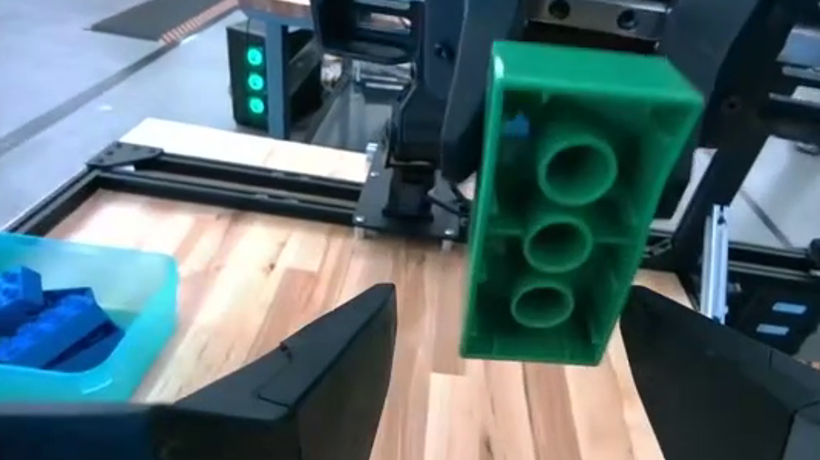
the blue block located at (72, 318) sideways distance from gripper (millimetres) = left by 315
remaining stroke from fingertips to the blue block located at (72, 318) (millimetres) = 229
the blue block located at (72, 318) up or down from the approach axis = down
